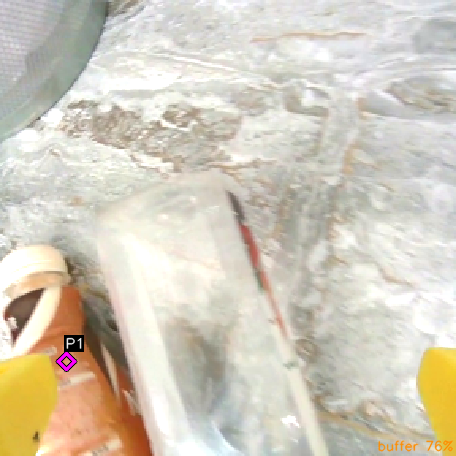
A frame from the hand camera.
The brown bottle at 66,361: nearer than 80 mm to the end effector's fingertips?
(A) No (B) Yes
(A) No
